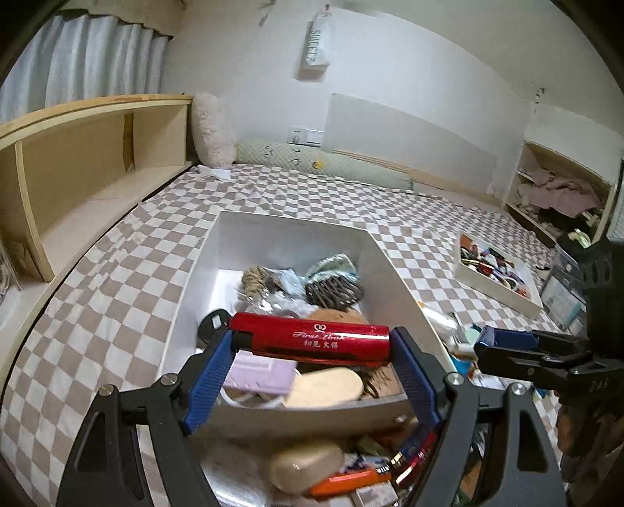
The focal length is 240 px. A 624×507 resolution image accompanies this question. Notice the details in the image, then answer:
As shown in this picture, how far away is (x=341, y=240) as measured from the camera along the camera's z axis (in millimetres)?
427

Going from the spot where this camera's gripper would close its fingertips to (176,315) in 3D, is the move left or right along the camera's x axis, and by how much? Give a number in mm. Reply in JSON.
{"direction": "left", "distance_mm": 113}

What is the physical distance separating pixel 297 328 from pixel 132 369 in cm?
25.1

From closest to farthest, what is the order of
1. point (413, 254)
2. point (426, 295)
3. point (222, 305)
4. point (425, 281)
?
point (222, 305), point (426, 295), point (425, 281), point (413, 254)

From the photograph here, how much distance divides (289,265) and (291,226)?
7.8 cm

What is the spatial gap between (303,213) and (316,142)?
2.071ft

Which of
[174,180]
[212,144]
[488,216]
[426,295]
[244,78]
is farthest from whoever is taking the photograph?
[488,216]

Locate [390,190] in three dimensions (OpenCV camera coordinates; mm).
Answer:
(377, -355, 1025)

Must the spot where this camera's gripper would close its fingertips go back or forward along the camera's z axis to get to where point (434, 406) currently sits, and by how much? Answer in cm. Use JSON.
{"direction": "back", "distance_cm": 6.8}

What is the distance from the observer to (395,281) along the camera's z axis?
1.057 ft

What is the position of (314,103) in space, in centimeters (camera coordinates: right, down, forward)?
(2.6, -79.6, 97.1)

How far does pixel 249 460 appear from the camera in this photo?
0.168m

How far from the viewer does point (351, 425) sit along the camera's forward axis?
0.180 metres

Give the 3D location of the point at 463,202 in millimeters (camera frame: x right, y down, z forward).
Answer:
(899, -372, 1149)

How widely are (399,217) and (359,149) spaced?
0.556 metres

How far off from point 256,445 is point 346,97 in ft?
4.244

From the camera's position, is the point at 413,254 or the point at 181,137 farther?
the point at 181,137

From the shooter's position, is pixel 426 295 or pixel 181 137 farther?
pixel 181 137

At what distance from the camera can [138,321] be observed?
27.3 cm

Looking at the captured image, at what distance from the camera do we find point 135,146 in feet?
2.245

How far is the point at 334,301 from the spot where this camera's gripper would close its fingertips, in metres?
0.228

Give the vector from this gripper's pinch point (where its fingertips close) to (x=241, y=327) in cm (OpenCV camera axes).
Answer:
(-3.4, -0.5, -1.8)

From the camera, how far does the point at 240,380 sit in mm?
215

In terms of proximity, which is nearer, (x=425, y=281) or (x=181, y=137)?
(x=425, y=281)

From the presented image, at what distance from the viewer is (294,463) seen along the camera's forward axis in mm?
148

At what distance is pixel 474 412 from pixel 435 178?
1483 millimetres

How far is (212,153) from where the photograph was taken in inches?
30.91
